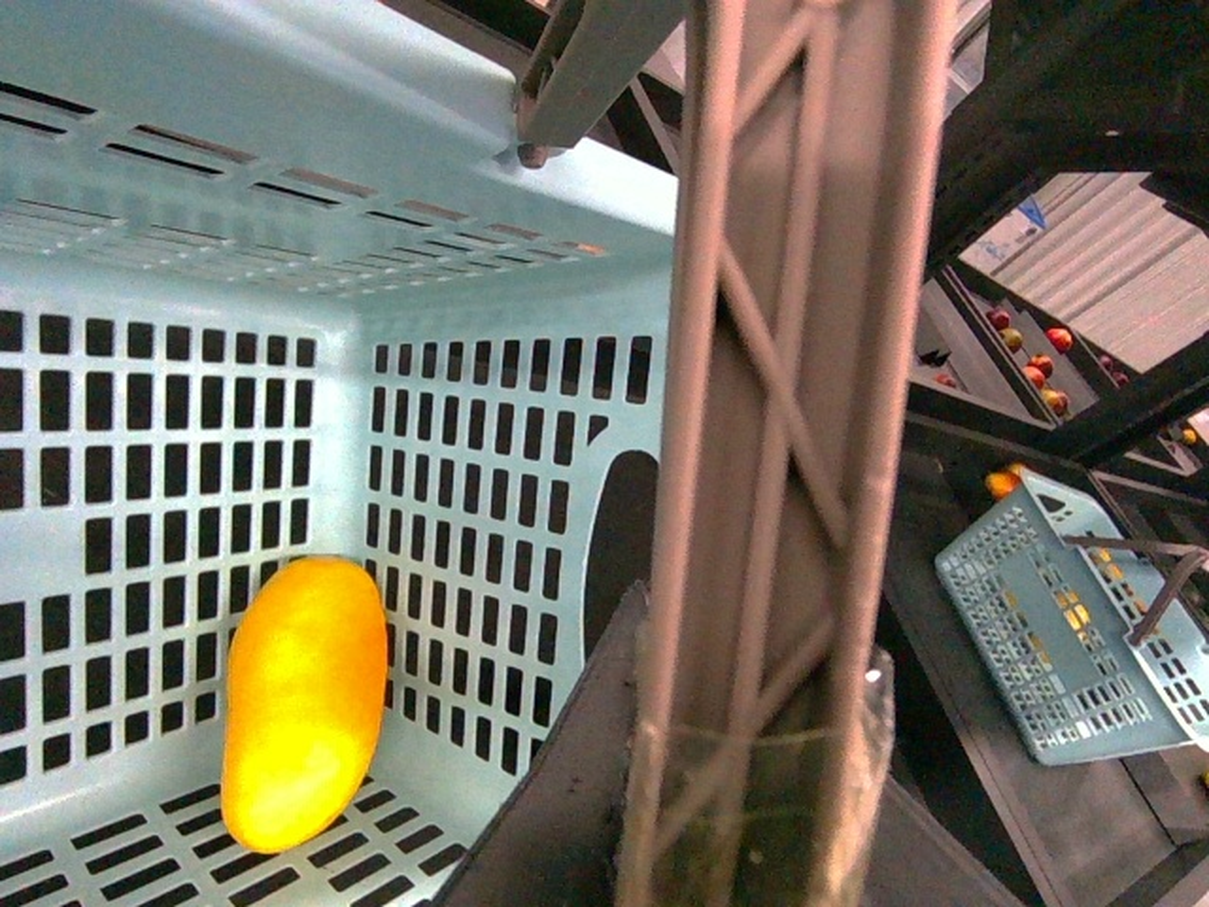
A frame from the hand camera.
Prompt: Of the two, the mango and the handles, which is closest to the camera?
Response: The handles.

Prompt: Planning a pinch grasp on the mango: how wide is it?
Response: 61 millimeters.

Prompt: Measure the mango for me, longest side.
Response: 111 millimeters.

Prompt: I want to know how far the mango @ (305, 700) is from the handles @ (588, 72).
Response: 256 millimeters.

